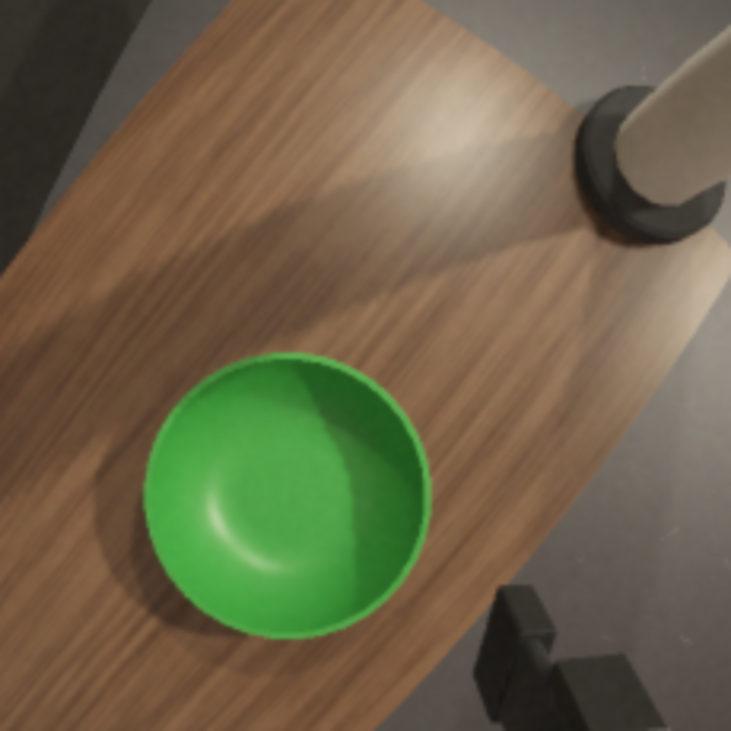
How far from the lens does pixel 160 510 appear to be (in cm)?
32.8

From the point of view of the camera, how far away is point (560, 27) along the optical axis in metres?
0.398

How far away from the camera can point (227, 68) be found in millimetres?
383

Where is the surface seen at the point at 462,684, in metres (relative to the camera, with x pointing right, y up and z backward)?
(0.058, -0.169, -0.362)

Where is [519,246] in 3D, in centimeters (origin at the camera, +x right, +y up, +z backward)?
(8.4, 6.4, -38.1)

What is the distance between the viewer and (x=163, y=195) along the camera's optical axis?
37.4 cm

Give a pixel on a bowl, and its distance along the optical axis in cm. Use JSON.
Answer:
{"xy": [287, 494], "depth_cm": 36.0}

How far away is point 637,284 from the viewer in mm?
383

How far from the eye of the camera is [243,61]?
1.259 feet

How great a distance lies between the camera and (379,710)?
0.356 meters

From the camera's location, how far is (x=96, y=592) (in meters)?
0.354
